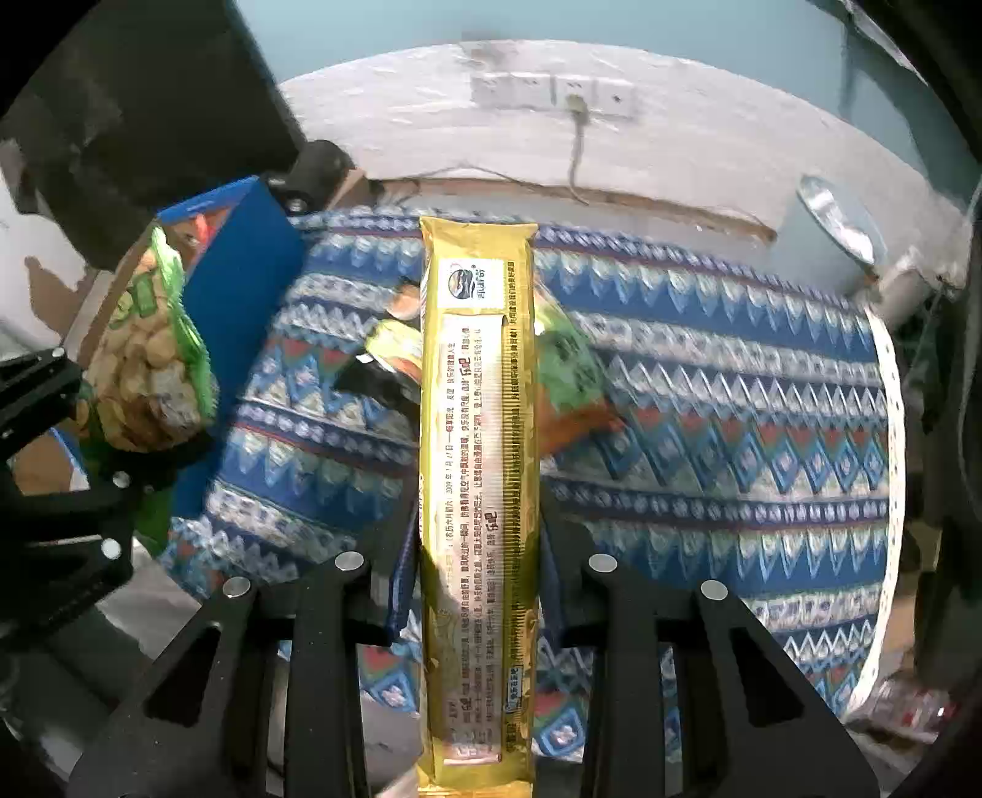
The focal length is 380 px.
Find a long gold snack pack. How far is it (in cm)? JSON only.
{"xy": [479, 467], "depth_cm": 9.5}
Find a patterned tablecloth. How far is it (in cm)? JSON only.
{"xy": [706, 380], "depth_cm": 25.7}
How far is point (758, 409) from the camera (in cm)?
24.1
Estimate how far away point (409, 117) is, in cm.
70.7
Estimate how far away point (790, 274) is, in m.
0.543
